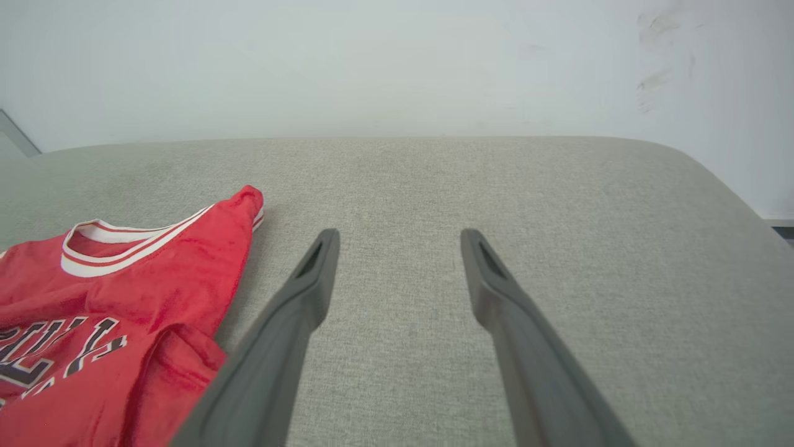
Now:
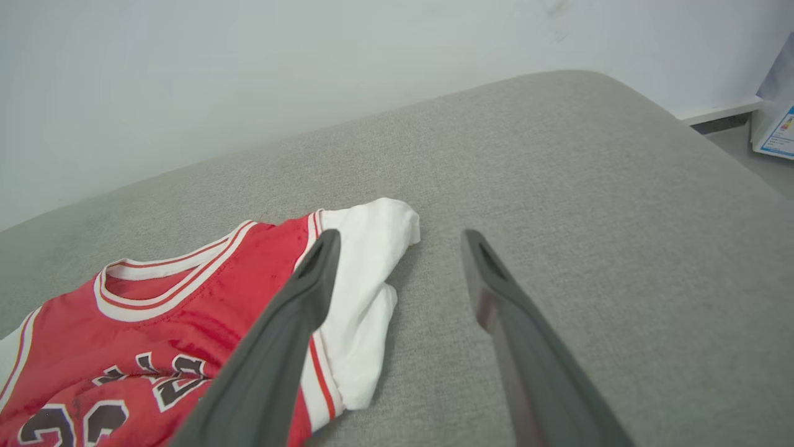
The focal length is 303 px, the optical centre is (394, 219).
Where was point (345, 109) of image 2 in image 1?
[416, 123]
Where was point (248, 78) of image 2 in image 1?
[334, 70]
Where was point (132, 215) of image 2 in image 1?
[197, 172]
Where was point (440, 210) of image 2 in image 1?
[526, 253]
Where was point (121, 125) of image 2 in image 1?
[198, 82]
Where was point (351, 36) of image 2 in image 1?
[445, 56]
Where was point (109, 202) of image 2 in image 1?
[173, 152]
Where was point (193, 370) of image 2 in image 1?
hidden
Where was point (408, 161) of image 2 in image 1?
[493, 193]
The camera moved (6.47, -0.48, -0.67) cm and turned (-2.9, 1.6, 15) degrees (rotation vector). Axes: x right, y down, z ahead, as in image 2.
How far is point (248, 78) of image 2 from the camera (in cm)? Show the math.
In image 1: (334, 70)
Lens distortion: small
Corrected for the turn = (334, 70) rotated by (2.9, -1.6, -15) degrees = (284, 72)
Disparity in x = 284 - 248 = 36 px
Pixels from centre = 284 - 394 = -110 px
Depth = (focal length * move right - pixels from centre * move ahead) / disparity = (303 * 6.47 - (-110) * (-0.67)) / 36 = (1960.41 - 73.7) / 36 = 1886.71 / 36 = 52.4 cm
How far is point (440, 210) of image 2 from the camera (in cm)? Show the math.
In image 1: (526, 253)
Lens distortion: small
Corrected for the turn = (526, 253) rotated by (2.9, -1.6, -15) degrees = (518, 204)
Disparity in x = 518 - 440 = 78 px
Pixels from centre = 518 - 394 = 124 px
Depth = (focal length * move right - pixels from centre * move ahead) / disparity = (303 * 6.47 - 124 * (-0.67)) / 78 = (1960.41 - (-83.08)) / 78 = 2043.49 / 78 = 26.2 cm
